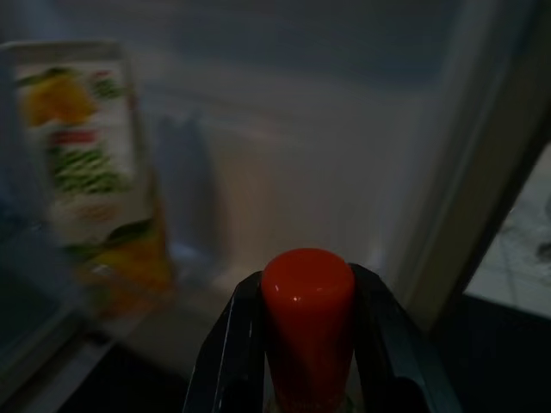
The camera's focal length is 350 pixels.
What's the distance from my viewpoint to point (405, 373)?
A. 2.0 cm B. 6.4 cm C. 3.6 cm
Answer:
B
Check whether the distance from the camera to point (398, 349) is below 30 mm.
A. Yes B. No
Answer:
B
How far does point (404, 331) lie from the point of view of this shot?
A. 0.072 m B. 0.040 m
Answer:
A
